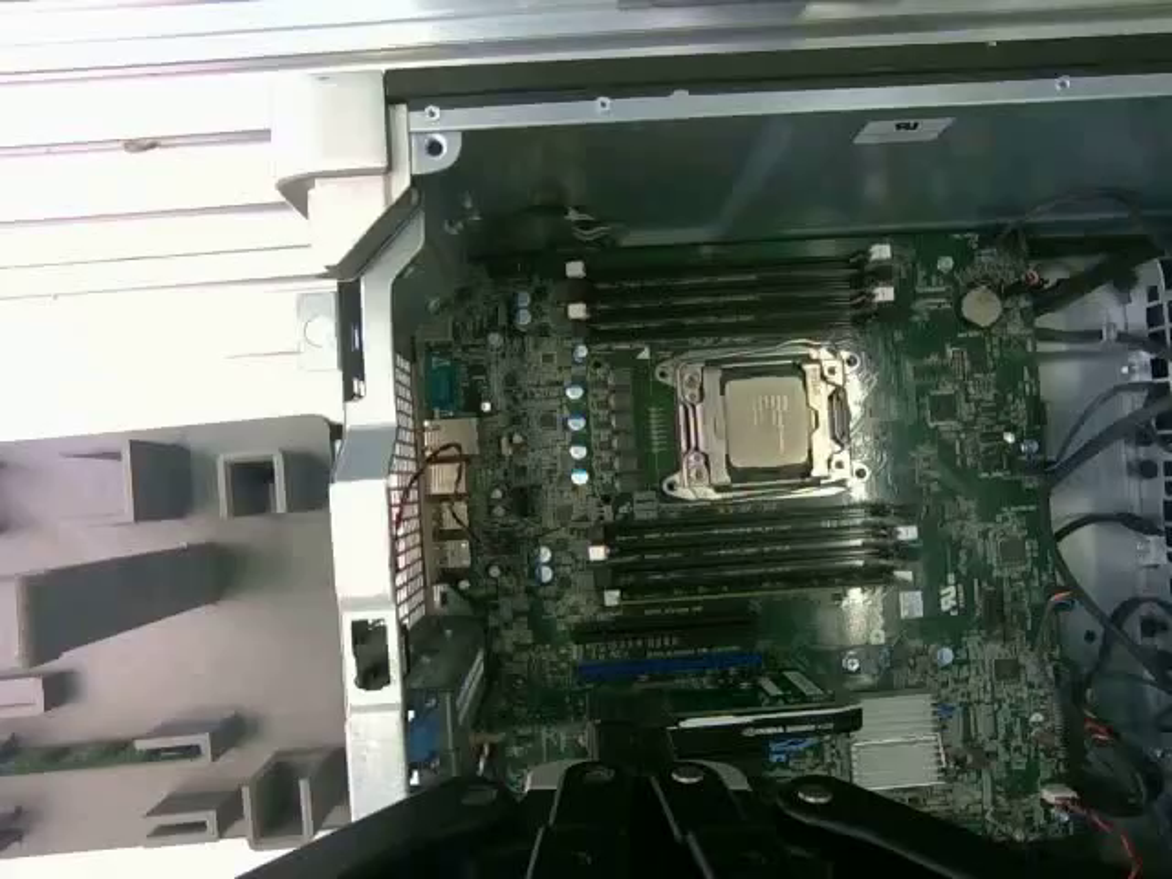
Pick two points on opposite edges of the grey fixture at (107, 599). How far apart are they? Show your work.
Real size ≈ 3.1 cm
Edge pixels: (101, 561), (114, 637)
Size in pixels = √((114 − 101)² + (637 − 561)²) = 77 px
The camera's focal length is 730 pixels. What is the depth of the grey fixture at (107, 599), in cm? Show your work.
Distance = focal length × real size / size in pixels = 730 × 3.1 / 77 = 29.4 cm
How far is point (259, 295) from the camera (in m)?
0.373
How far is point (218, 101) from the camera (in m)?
0.377
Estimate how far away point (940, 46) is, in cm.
22.2
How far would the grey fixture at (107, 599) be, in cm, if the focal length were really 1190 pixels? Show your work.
Distance = focal length × real size / size in pixels = 1190 × 3.1 / 77 = 47.9 cm
